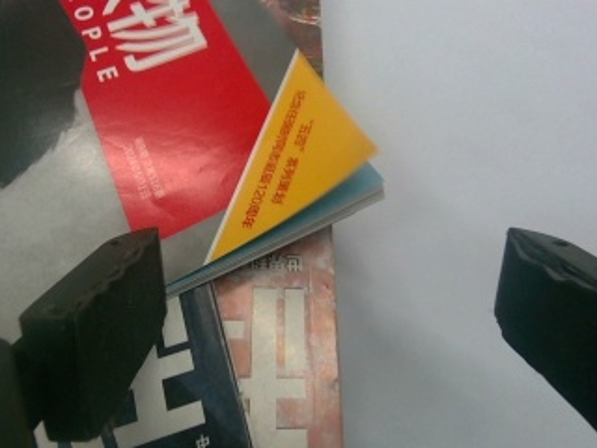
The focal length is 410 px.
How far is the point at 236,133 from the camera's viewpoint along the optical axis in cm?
12.5

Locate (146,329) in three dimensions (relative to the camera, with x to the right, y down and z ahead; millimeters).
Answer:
(-30, 21, 79)

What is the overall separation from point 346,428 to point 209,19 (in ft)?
0.468

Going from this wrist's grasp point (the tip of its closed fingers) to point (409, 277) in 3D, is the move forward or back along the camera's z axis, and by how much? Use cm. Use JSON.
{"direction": "forward", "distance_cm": 3.2}

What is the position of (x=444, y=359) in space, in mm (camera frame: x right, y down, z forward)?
(48, 45, 133)

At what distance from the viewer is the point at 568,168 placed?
16.9 cm

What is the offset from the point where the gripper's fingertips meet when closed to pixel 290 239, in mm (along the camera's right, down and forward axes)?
(-10, -4, 4)

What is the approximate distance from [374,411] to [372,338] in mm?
22

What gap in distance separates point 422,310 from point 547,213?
0.223 feet

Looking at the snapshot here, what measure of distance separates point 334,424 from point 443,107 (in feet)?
0.453

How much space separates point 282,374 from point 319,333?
1.5cm

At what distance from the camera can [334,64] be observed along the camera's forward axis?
0.602ft

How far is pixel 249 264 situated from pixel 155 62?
2.93 inches

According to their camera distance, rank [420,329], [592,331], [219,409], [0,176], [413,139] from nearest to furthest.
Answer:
1. [592,331]
2. [219,409]
3. [0,176]
4. [420,329]
5. [413,139]

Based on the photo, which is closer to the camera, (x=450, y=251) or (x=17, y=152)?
(x=17, y=152)

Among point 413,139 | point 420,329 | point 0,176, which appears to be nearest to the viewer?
point 0,176

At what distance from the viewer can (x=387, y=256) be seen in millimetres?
146

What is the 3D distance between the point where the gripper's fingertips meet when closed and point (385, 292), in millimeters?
39

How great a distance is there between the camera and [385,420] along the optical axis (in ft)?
0.407

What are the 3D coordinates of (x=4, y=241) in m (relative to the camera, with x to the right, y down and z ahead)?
(-0.077, 0.005, 0.105)

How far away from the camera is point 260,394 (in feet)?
0.336

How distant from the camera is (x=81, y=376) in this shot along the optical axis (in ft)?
0.193

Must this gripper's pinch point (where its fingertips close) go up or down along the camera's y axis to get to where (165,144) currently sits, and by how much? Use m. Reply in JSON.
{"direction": "up", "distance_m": 0.032}

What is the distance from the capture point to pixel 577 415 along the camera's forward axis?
0.425 ft

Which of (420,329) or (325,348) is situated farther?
(420,329)

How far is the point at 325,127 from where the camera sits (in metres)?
0.127

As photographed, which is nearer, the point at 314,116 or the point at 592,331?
the point at 592,331
